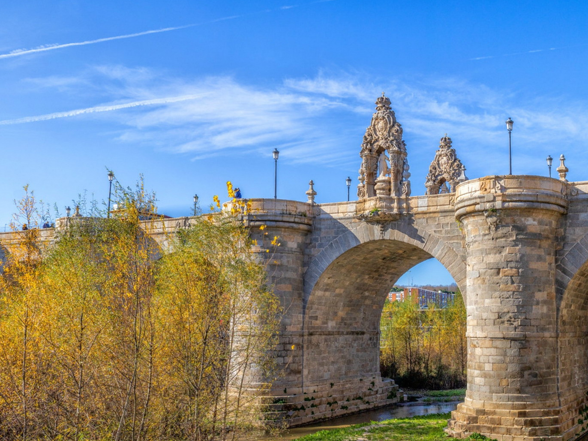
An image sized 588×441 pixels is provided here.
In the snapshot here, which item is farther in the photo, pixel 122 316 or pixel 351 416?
pixel 351 416

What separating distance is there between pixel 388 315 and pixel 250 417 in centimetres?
2298

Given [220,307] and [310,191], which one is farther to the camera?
[310,191]

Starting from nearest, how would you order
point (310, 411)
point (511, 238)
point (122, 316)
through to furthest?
point (122, 316) < point (511, 238) < point (310, 411)

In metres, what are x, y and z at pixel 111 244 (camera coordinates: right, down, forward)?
(-4.16, 0.57, 14.91)

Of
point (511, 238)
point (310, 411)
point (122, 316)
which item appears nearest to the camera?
point (122, 316)

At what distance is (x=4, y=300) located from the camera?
19.4 m

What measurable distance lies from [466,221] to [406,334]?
18316 millimetres

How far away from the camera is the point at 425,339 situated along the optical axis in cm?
3829

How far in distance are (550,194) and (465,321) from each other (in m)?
19.6

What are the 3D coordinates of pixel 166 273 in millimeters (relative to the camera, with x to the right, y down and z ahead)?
(-2718, 1144, 13881)

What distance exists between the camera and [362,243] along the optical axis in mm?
24330

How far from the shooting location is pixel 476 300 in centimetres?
2020

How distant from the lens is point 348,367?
2778 centimetres

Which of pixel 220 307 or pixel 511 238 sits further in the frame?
pixel 511 238

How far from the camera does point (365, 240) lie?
2424 centimetres

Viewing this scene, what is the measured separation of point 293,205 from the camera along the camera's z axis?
82.9 ft

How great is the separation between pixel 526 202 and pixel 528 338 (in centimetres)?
416

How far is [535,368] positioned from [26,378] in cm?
1441

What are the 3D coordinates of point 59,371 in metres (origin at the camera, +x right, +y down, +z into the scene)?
(-4.36, 2.83, 12.11)

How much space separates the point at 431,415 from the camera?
2495 centimetres

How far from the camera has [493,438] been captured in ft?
62.7

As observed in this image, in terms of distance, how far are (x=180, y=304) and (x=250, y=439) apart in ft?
15.1
